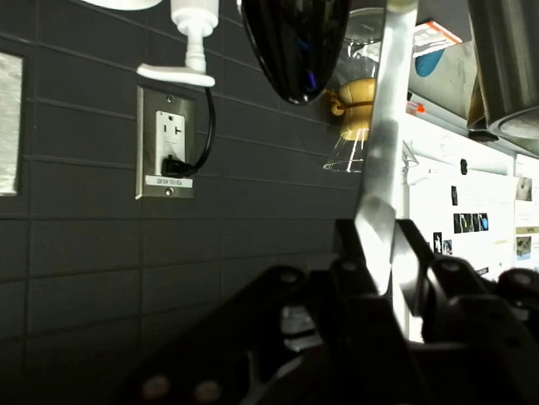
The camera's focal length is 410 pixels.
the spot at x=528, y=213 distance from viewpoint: 200.7 centimetres
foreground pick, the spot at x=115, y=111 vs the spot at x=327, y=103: the spot at x=115, y=111
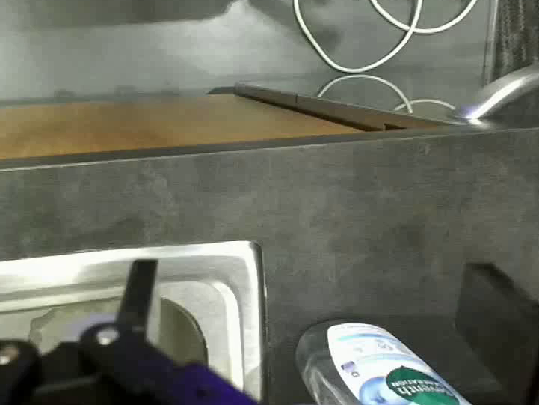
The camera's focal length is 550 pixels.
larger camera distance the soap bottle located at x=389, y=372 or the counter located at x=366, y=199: the counter
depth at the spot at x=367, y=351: 36.6 centimetres
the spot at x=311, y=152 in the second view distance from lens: 37.2 centimetres
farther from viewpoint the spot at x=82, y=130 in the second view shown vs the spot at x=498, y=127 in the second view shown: the spot at x=82, y=130 in the second view shown
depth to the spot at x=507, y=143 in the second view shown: 41.9 centimetres
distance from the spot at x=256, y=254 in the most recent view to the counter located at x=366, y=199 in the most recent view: 8.7 centimetres
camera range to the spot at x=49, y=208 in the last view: 32.6 centimetres
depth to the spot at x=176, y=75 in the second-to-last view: 23.6 centimetres
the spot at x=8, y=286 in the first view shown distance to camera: 34.1 centimetres
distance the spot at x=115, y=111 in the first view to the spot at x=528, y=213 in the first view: 217.7 centimetres
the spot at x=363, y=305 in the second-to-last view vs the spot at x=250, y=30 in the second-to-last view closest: the spot at x=363, y=305 in the second-to-last view
